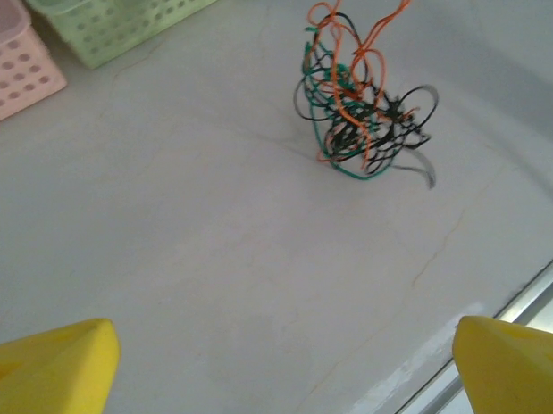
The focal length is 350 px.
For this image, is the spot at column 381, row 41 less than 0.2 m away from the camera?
Nope

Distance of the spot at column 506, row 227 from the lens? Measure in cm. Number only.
33.2

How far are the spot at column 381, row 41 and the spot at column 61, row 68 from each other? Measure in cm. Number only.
34.8

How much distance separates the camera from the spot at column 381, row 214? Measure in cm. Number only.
32.9

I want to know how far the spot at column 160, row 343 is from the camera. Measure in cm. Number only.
28.3

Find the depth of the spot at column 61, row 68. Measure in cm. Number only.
36.1

